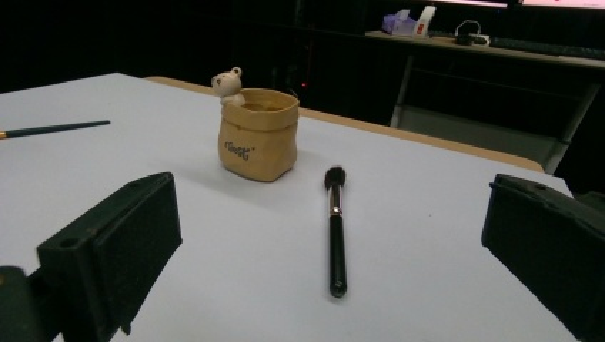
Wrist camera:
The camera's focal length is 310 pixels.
Can you tell how far the white table at 236,284 is from the camera?
0.208 metres from the camera.
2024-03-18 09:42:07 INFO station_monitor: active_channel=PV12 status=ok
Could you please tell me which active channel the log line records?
PV12
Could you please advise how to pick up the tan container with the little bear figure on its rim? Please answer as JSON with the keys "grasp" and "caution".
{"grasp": "Grip the body gently from opposite sides and keep it upright", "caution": "Avoid pulling on or knocking the bear figure on the rim"}
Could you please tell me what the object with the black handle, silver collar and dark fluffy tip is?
A makeup brush
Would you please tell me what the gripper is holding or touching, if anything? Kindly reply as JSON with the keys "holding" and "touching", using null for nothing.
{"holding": null, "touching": null}
Quick check: how far is the tan pouch-shaped holder at 257,134 from the spot at pixel 14,146?
It comes to 0.293 metres.
